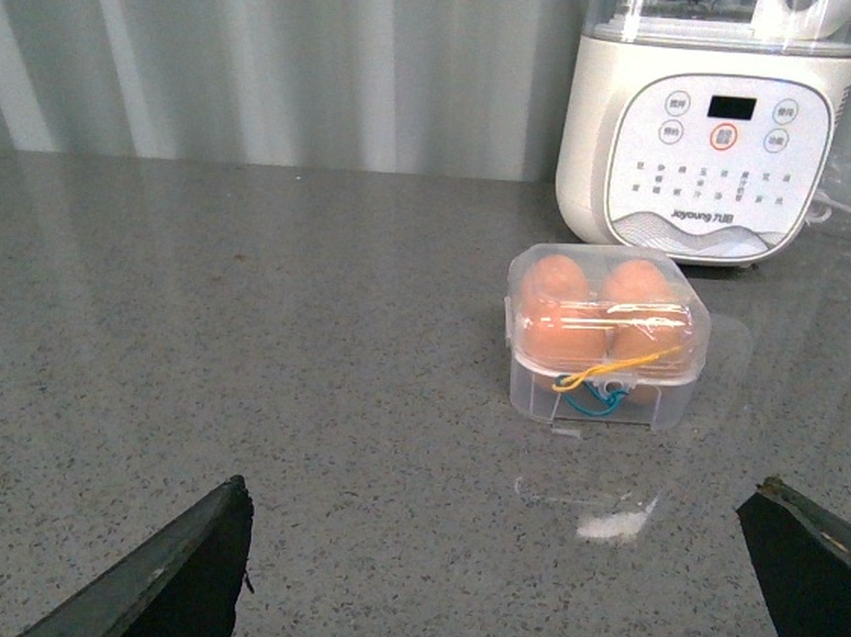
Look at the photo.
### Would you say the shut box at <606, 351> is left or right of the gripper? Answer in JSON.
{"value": "right"}

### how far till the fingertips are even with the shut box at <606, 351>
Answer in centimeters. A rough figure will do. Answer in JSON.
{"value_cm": 18}

